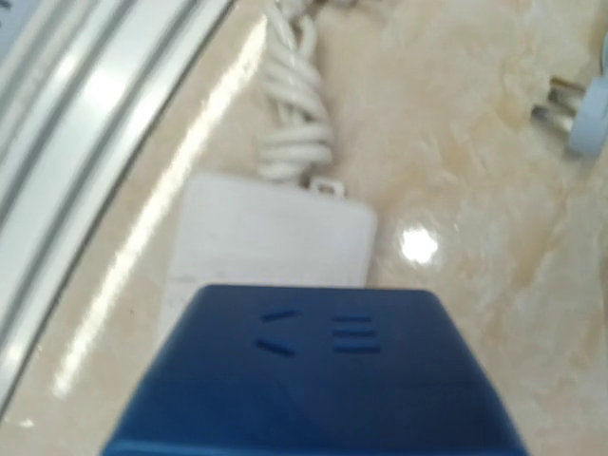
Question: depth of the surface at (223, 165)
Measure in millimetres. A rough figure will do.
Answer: ~216 mm

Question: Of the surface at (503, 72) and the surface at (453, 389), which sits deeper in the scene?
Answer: the surface at (503, 72)

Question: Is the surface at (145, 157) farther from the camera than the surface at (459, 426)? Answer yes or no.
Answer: yes

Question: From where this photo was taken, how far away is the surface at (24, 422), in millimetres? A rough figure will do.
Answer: ~215 mm

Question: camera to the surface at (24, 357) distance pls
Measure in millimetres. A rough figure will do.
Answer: ~215 mm

